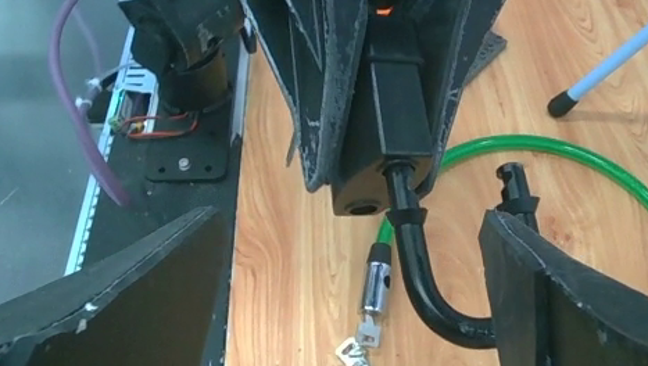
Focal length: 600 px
<question>Quick one: depth of the spot at pixel (343, 6)? Roughly is fine.</question>
<answer>About 16 cm from the camera.</answer>
<question>What's the camera depth reading for the spot at pixel (354, 176)? Roughly is fine.</question>
<answer>Estimated at 18 cm.</answer>
<question>In this photo, does the spot at pixel (362, 165) lie less than 30 cm from the point the shot was taken from?</question>
<answer>Yes</answer>
<question>Let me know the depth of the spot at pixel (580, 97). Roughly is fine.</question>
<answer>It's about 54 cm away.</answer>
